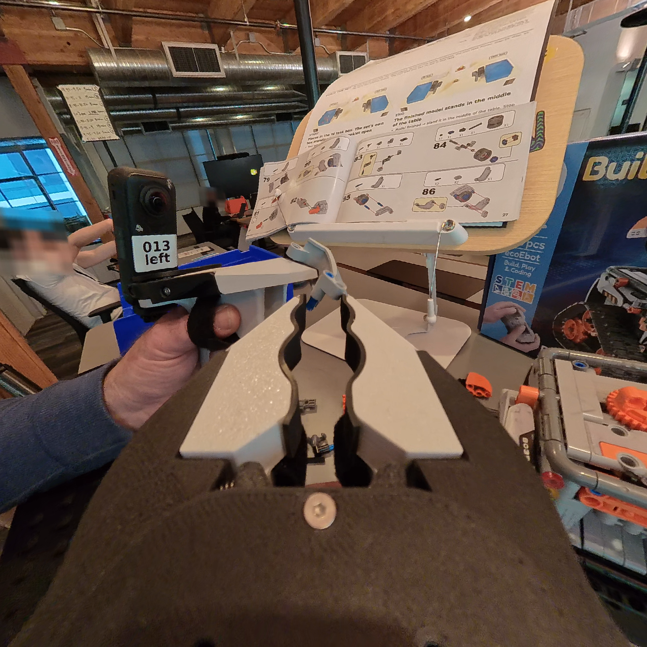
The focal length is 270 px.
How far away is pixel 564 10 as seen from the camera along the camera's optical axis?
13.887 ft

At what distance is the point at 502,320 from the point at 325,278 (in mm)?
314

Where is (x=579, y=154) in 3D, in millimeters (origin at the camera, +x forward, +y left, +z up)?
(242, -228, 151)

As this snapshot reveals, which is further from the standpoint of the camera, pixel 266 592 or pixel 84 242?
pixel 84 242

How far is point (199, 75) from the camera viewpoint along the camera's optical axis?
140.28 inches

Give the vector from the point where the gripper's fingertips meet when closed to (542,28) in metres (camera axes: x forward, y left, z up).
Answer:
(0.123, -0.222, 0.285)

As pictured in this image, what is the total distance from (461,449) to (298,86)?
257.39 inches

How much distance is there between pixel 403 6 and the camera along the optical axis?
12.827 ft

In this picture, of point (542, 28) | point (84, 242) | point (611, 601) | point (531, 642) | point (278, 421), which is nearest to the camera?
point (531, 642)

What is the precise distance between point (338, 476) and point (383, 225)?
24.9 centimetres

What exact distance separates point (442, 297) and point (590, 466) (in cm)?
40.9

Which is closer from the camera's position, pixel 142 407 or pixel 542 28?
pixel 142 407

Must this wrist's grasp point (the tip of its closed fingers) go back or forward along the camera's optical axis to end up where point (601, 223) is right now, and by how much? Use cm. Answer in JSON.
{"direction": "forward", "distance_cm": 9.0}

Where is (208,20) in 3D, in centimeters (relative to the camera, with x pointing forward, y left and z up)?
(316.7, 134.3, 353.3)

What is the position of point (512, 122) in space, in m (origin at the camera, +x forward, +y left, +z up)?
(0.259, -0.180, 0.191)

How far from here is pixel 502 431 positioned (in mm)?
68

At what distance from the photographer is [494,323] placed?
363 millimetres

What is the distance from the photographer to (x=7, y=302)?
3.227m

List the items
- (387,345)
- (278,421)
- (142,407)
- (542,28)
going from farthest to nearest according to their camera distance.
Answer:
(542,28)
(142,407)
(387,345)
(278,421)

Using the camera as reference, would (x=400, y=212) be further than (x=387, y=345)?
Yes

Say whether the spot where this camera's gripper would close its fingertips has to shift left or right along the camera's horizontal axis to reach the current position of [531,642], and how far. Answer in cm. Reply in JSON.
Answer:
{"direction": "right", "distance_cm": 2.8}

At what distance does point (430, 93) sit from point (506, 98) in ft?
0.284

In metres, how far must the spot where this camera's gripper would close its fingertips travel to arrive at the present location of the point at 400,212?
0.188

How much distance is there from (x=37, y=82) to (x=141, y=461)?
6009 millimetres

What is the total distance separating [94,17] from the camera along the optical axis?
10.040ft

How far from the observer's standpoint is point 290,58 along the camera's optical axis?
13.510ft

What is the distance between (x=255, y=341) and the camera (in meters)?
0.098
